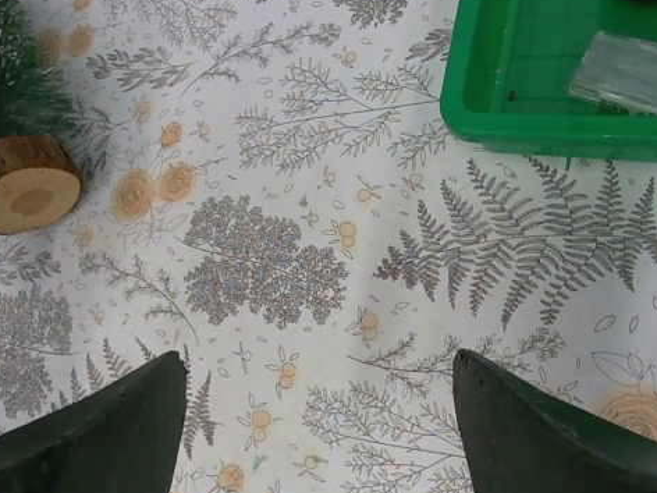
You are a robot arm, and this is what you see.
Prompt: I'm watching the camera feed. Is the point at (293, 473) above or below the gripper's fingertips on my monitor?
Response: In the shot, the point at (293, 473) is below the gripper's fingertips.

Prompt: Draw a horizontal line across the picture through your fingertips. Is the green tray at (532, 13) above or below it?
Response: The green tray at (532, 13) appears above the fingertips in the picture.

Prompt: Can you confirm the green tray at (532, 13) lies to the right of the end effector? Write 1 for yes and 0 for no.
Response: 1

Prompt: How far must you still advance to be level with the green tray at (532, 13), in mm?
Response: 252 mm in the pointing direction.

